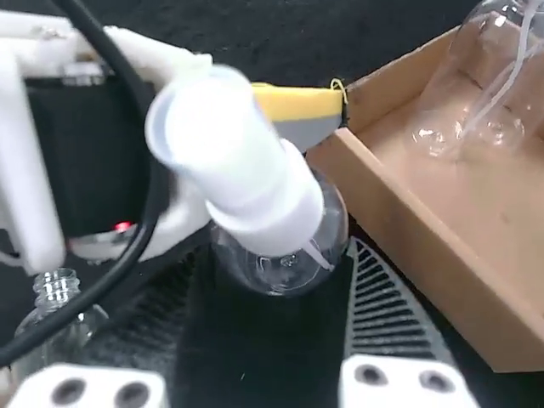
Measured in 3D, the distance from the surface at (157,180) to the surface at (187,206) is 1.1 cm.
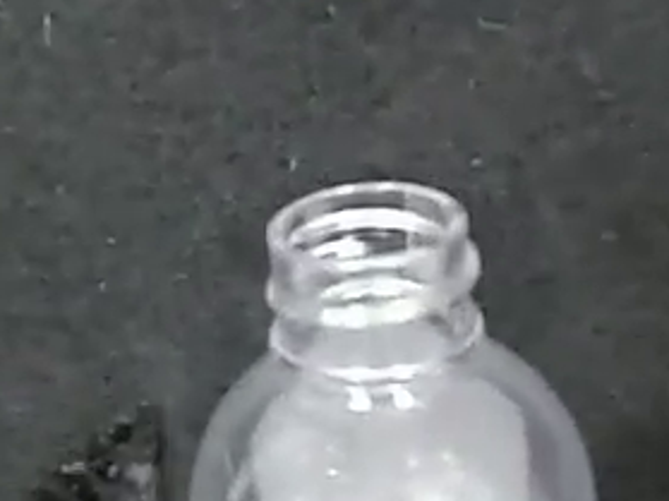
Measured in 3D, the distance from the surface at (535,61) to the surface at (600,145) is 1.2 cm.
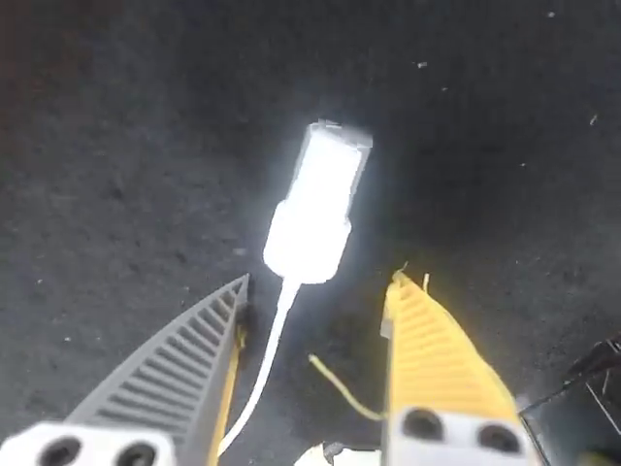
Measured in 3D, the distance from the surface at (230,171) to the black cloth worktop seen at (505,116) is 8.3 cm.
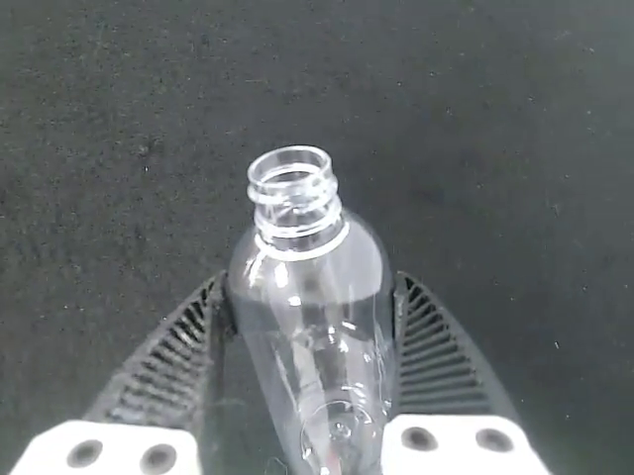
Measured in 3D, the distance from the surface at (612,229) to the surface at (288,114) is 17.8 cm.
